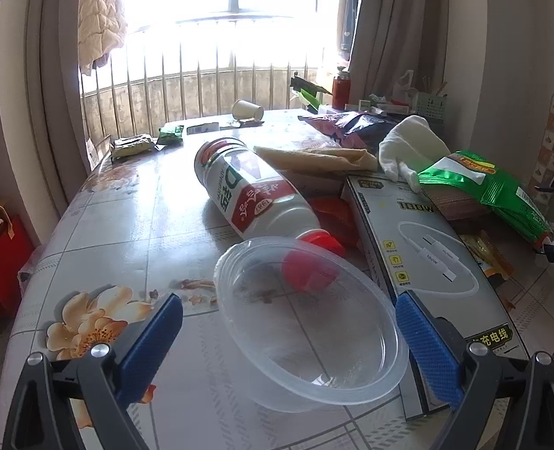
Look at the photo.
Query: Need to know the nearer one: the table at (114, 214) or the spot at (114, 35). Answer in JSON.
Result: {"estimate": "table at (114, 214)"}
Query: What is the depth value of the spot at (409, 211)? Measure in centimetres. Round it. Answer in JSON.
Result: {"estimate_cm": 18}
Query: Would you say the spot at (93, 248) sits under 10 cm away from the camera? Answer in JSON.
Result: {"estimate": false}
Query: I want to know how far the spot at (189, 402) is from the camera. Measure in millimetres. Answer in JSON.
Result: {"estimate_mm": 114}
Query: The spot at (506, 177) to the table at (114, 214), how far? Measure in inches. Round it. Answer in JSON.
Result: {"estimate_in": 16}
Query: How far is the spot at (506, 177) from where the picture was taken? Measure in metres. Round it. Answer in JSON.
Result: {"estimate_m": 0.17}
